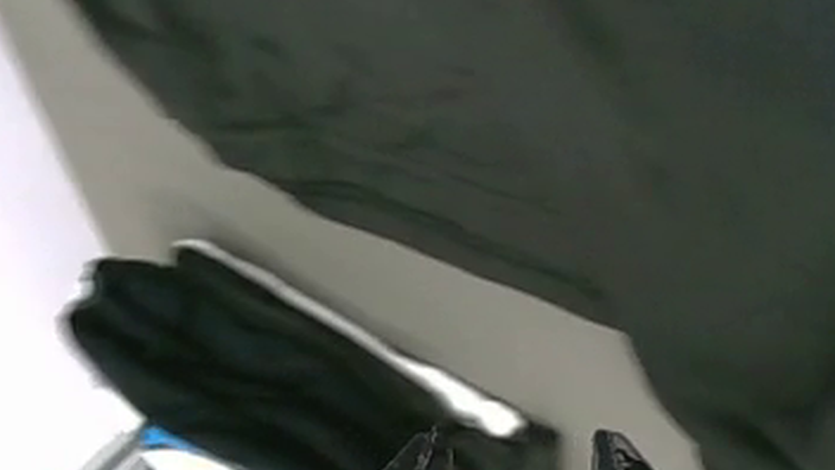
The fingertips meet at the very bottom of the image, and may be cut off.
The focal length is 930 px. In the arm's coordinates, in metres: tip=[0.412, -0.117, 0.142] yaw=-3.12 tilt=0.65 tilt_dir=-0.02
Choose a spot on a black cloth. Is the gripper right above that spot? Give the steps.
Black cloth: at (810, 103)
Going straight down, the gripper lands at: (833, 113)
Offset right in the picture ~ -0.006 m
Offset up in the picture ~ 0.000 m
Picture right, in the arm's axes = (cos(yaw), sin(yaw)) = (cos(-3.12), sin(-3.12)) = (-1.000, -0.022)
Picture up, in the arm's axes = (-sin(yaw), cos(yaw)) = (0.022, -1.000)
Move = offset right * picture right + offset up * picture up = -0.006 * (-1.000, -0.022) + 0.000 * (0.022, -1.000) = (0.006, 0.000) m
Target = tip + move = (0.412, -0.117) + (0.006, 0.000) = (0.418, -0.117) m
Distance to move = sqrt(0.006**2 + 0.000**2) = 0.006 m
Lined up (within 0.02 m)? 0.006 < 0.02, so yes
